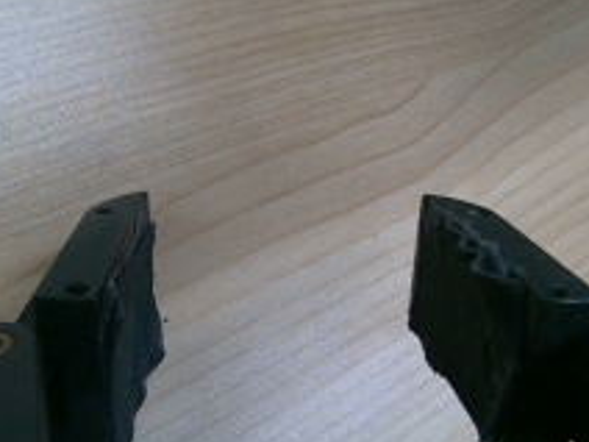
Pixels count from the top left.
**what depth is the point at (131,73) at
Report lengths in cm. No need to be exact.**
roughly 12 cm

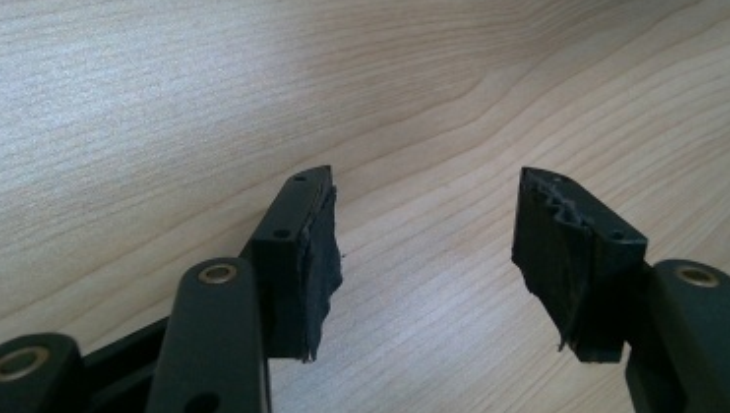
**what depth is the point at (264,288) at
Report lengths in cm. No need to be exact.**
roughly 8 cm

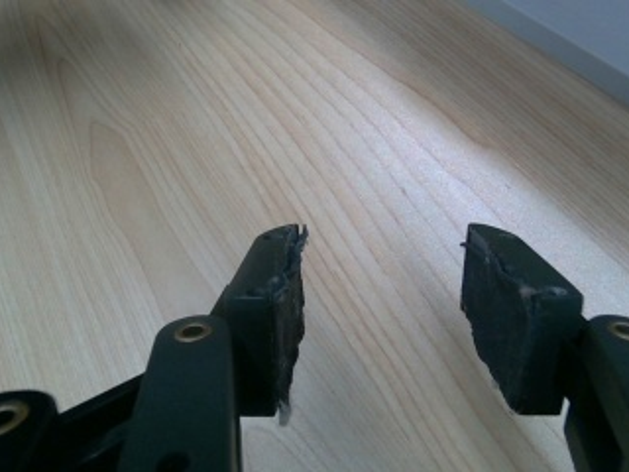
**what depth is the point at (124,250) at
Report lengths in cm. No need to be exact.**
roughly 20 cm

